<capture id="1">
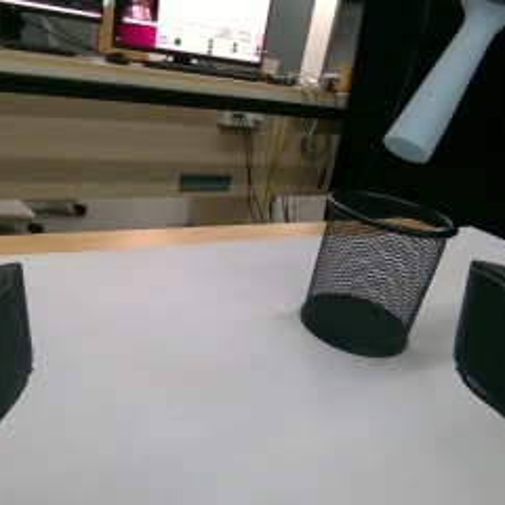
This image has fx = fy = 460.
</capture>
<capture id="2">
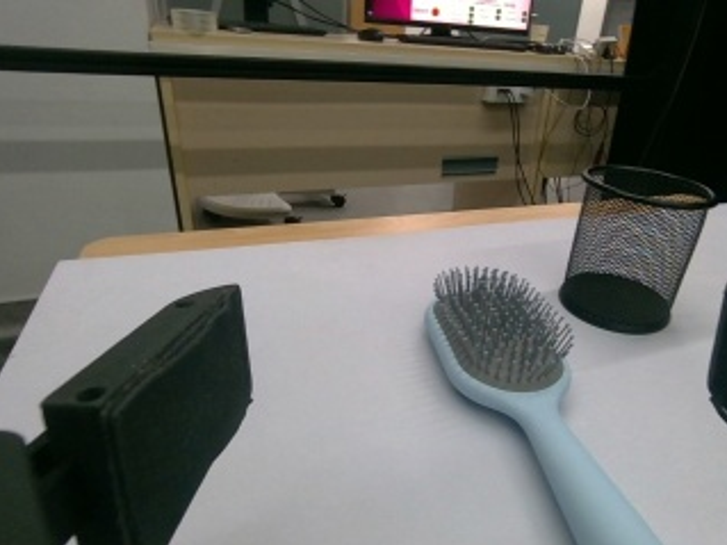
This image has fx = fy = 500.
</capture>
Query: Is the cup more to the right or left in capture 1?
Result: right
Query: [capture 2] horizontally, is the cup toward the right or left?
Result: right
